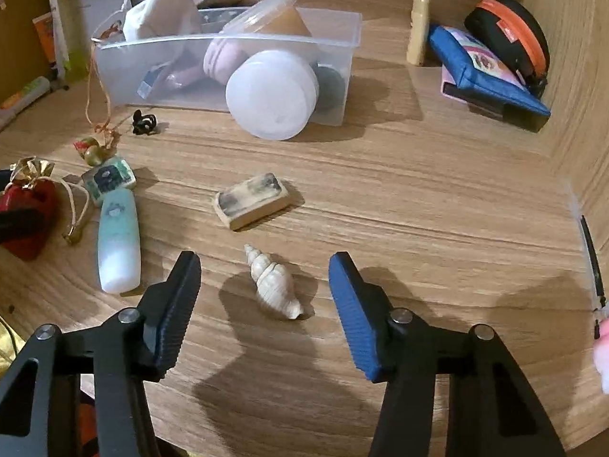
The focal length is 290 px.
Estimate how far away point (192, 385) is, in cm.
9.7
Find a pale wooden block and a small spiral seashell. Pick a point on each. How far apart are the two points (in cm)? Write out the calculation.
Pale wooden block: at (253, 199), depth ≈ 16.2 cm
Small spiral seashell: at (273, 283), depth ≈ 11.9 cm
Gap in the image plane ≈ 3.5 cm
Depth gap = 16.2 − 11.9 = 4.3 cm
Straight-line distance = √(gap in the image plane² + depth gap²) = √(3.5² + 4.3²) = 5.5 cm
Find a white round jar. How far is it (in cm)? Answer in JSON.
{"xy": [272, 93], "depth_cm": 19.9}
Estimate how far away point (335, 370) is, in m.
0.100
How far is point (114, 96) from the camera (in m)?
0.288
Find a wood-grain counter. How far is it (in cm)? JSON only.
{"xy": [434, 193], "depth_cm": 17.2}
